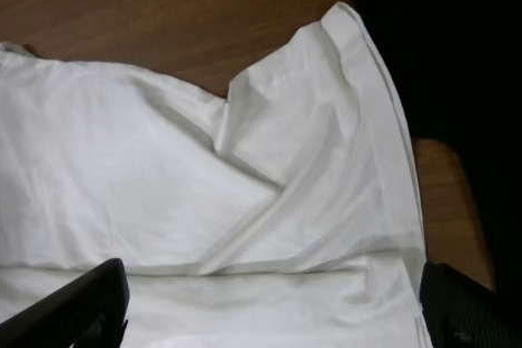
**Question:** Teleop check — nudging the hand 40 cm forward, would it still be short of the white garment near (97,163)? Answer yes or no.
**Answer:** no

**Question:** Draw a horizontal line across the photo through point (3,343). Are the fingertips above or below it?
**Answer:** above

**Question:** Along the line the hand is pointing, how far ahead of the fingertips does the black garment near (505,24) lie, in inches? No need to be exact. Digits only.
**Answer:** 9

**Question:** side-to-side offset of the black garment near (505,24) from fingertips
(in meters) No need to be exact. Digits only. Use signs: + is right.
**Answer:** 0.17

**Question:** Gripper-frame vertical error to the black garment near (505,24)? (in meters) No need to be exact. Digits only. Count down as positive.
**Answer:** -0.04

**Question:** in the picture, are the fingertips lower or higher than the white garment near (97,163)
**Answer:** lower

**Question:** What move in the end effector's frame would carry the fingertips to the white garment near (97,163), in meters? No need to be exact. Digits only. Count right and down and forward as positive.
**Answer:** -0.20, 0.10, 0.26

